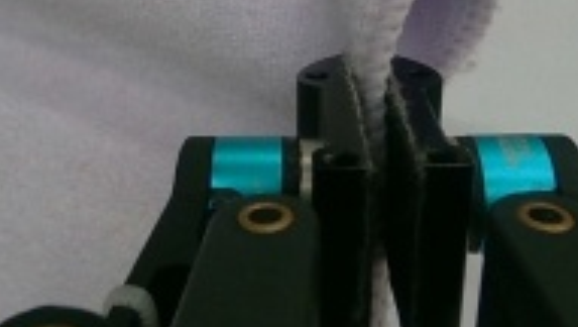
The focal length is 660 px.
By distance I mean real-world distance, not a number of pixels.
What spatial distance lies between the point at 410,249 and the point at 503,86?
0.438ft

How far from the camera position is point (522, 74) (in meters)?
0.202

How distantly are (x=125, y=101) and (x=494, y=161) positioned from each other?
116 millimetres

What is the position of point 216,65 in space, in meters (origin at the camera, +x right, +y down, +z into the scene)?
(-0.016, -0.022, 0.147)

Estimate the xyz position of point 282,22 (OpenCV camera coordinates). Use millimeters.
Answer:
(-1, -29, 131)

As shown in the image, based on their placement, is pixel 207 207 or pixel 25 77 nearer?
pixel 207 207

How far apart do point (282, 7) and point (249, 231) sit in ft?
0.238

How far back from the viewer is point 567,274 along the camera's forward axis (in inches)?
2.43

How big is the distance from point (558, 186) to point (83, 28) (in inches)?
5.07

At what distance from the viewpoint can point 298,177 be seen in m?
0.083

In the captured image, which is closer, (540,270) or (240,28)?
(540,270)

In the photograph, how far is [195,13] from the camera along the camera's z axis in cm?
14.3

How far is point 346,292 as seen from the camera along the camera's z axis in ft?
0.269

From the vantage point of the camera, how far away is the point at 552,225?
6.9 centimetres

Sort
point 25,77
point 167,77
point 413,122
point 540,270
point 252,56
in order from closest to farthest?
1. point 540,270
2. point 413,122
3. point 252,56
4. point 167,77
5. point 25,77

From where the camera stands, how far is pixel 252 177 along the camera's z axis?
8.3cm

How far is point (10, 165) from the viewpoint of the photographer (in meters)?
0.179

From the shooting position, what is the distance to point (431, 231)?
0.258ft

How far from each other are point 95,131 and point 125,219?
28 mm

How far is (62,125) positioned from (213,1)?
2.59 inches

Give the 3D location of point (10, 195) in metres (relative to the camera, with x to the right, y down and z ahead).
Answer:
(-0.074, 0.008, 0.176)

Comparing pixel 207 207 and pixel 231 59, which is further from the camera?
pixel 231 59

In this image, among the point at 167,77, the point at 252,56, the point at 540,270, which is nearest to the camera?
the point at 540,270
